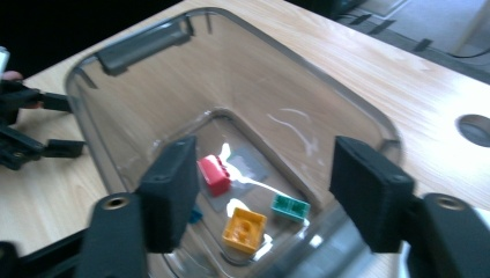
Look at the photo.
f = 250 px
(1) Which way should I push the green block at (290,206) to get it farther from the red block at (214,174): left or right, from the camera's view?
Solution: right
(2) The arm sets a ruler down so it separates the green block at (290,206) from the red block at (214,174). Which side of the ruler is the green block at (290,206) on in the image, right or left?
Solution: right
